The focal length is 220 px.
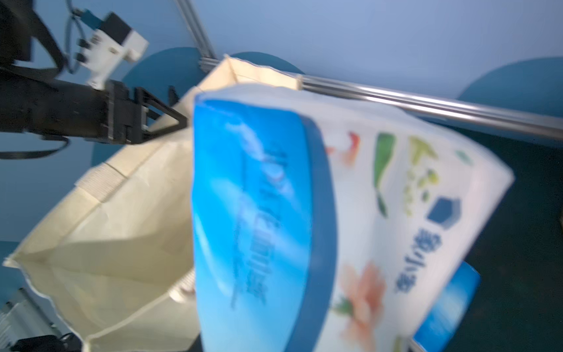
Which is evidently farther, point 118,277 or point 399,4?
point 399,4

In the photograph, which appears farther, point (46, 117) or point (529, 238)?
point (529, 238)

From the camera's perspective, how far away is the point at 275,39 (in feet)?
2.03

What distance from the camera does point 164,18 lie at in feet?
2.09

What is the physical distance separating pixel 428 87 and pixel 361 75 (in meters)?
0.16

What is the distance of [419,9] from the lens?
0.40 meters

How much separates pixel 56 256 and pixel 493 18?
717mm

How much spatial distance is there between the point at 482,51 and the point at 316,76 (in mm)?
370

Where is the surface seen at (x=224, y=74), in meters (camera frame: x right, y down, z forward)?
(-0.097, -0.163, 0.384)

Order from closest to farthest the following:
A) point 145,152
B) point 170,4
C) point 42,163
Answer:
1. point 145,152
2. point 42,163
3. point 170,4

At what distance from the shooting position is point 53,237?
0.884 feet

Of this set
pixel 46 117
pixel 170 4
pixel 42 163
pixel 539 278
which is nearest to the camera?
pixel 46 117

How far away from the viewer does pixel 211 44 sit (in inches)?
30.44

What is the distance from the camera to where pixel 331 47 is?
0.55m

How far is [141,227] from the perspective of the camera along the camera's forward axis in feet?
1.15

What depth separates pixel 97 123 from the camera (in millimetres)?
267

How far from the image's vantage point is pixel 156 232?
0.38 meters

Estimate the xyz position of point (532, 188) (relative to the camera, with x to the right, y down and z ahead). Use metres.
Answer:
(0.526, 0.025, 0.442)

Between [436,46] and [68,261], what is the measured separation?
2.247 ft

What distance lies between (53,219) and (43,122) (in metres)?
0.10

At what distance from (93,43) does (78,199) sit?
174mm

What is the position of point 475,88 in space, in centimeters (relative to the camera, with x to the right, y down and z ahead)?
(41.0, -17.3, 44.8)

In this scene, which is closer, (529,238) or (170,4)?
(529,238)
